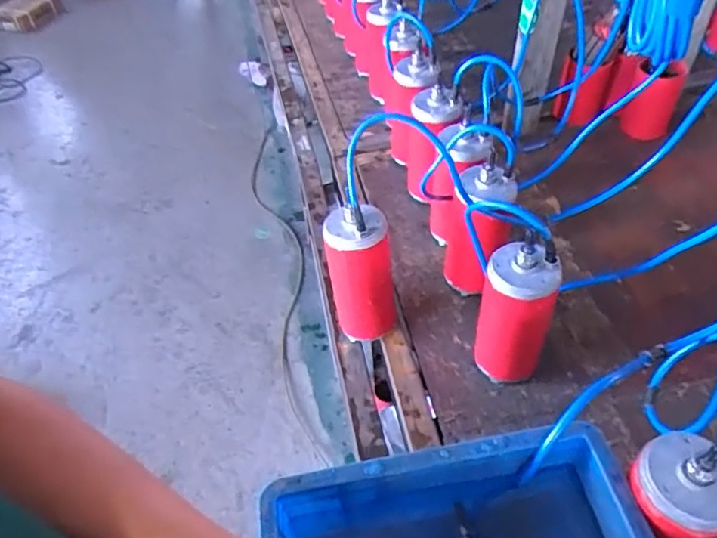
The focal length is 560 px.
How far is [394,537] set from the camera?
53.2cm

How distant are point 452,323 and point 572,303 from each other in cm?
16.1

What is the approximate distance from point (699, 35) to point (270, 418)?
1.28m

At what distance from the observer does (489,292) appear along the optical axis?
23.88 inches

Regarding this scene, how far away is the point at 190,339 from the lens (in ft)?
5.64

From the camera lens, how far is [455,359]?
0.72 m

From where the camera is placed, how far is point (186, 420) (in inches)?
61.26

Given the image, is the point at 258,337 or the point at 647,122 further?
the point at 258,337

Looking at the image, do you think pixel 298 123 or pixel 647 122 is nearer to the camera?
pixel 647 122

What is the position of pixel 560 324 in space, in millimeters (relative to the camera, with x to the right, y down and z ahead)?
(267, 73, 742)

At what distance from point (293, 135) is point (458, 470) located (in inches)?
29.37

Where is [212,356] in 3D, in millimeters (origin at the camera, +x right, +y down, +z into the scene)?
(-429, 257, 1666)

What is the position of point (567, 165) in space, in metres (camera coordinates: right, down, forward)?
(0.369, -0.182, 0.992)

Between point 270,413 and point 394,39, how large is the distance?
105.3cm

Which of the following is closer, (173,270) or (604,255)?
(604,255)

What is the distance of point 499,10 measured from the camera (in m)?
1.22

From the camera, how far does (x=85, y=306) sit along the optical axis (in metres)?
1.82

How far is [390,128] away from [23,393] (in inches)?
29.60

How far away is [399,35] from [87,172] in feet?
5.76

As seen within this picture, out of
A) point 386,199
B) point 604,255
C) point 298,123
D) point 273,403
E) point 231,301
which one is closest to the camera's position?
point 604,255

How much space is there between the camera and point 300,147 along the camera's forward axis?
3.379 ft

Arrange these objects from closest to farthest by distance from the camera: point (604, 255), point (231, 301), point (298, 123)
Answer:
point (604, 255) < point (298, 123) < point (231, 301)

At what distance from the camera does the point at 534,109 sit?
93.4cm
